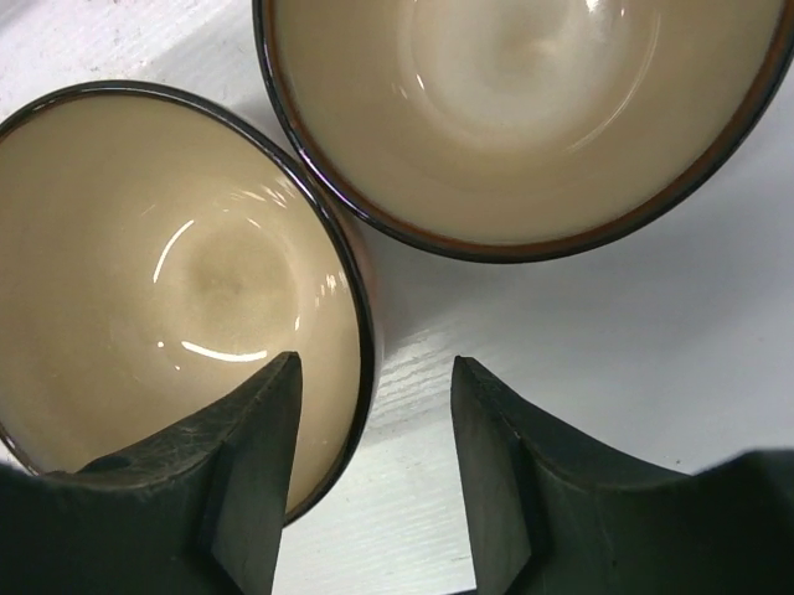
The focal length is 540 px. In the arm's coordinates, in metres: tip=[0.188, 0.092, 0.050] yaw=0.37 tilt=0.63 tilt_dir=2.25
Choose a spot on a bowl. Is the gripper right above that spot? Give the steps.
Bowl: at (508, 124)
Going straight down, the gripper lands at: (374, 362)
Offset right in the image ≈ 0.033 m
Offset up in the image ≈ 0.065 m
Image right, in the arm's axes = (cos(yaw), sin(yaw)) = (cos(0.37), sin(0.37)) = (0.932, 0.362)
Image up, in the arm's axes = (-sin(yaw), cos(yaw)) = (-0.362, 0.932)
Move = offset right × image right + offset up × image up = 0.033 × (0.932, 0.362) + 0.065 × (-0.362, 0.932) = (0.007, 0.073) m
Target = tip + move = (0.188, 0.092) + (0.007, 0.073) = (0.195, 0.165) m
Distance to move = √(0.007² + 0.073²) = 0.073 m
Lined up (within 0.02 m)? 0.073 ≥ 0.02, so no
